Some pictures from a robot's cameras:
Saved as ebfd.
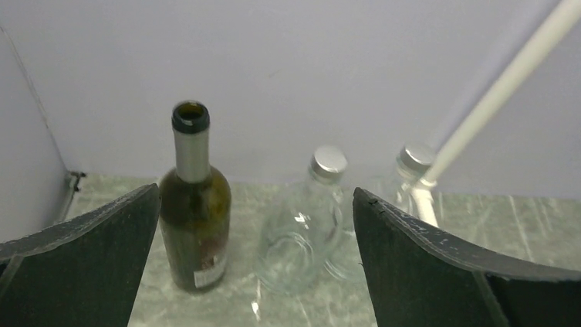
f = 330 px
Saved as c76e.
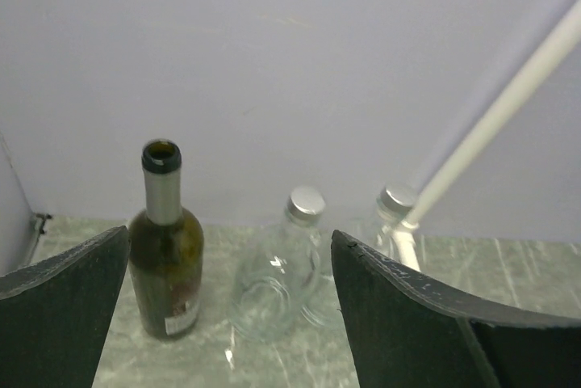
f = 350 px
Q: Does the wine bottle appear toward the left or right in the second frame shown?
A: left
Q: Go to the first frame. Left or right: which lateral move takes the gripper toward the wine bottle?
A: left
